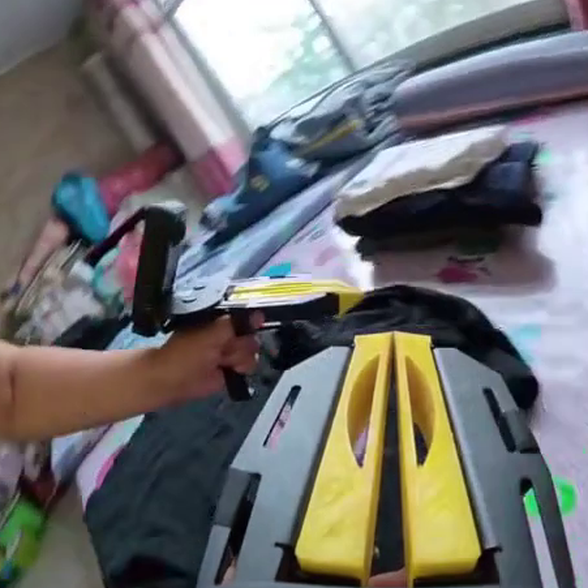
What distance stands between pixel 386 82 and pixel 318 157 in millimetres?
458

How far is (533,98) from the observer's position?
3.088ft

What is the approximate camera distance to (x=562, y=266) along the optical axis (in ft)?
1.311

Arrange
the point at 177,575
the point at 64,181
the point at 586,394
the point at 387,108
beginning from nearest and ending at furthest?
the point at 586,394 → the point at 177,575 → the point at 387,108 → the point at 64,181

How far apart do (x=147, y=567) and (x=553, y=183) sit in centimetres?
91.9

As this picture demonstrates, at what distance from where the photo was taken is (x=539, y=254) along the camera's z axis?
0.446 meters

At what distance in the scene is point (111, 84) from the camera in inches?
107.87

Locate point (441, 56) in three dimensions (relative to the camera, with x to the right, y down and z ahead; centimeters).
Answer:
(65.0, -119.4, 151.2)

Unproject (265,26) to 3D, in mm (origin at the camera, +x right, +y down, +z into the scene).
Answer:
(-264, -1686, 2035)

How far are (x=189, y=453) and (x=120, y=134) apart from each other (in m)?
3.327

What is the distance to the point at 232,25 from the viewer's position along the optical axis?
2153 millimetres

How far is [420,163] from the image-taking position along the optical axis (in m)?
0.587

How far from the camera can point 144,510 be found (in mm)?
498

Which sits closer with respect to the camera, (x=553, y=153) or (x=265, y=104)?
(x=553, y=153)

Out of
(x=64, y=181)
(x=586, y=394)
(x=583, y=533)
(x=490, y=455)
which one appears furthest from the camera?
(x=64, y=181)

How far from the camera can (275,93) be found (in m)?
2.376

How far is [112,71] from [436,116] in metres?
2.841

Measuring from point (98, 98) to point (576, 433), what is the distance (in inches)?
147.16

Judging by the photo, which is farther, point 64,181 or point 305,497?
point 64,181

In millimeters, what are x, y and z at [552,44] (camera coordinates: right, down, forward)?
(757, -841, 831)

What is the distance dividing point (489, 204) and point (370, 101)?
1131 millimetres

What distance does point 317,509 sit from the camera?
0.063 meters

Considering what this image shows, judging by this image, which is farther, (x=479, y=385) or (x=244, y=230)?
(x=244, y=230)
